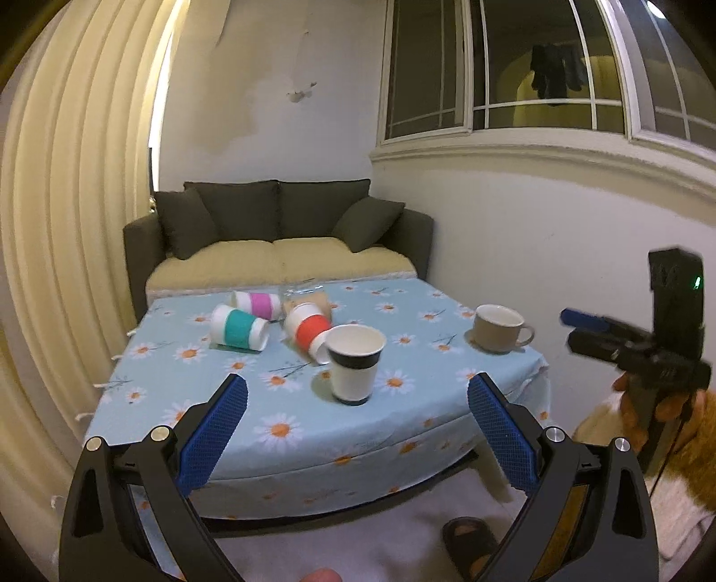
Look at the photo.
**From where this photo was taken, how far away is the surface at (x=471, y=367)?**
17.5in.

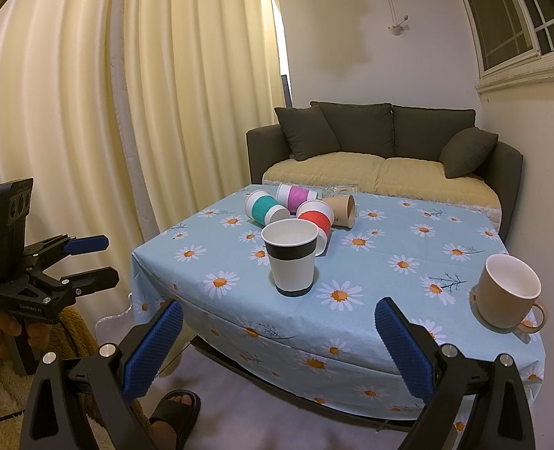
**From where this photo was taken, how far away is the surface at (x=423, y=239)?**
16.3in.

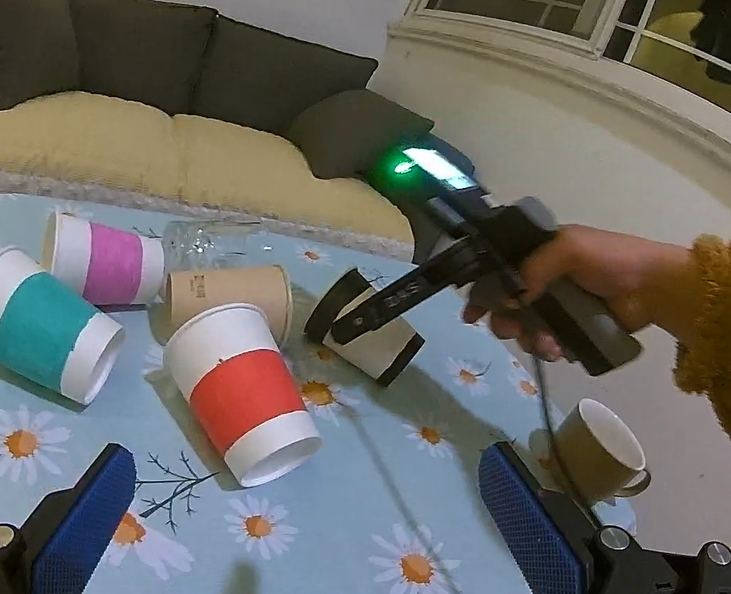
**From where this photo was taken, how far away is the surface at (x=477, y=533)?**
10.8in.

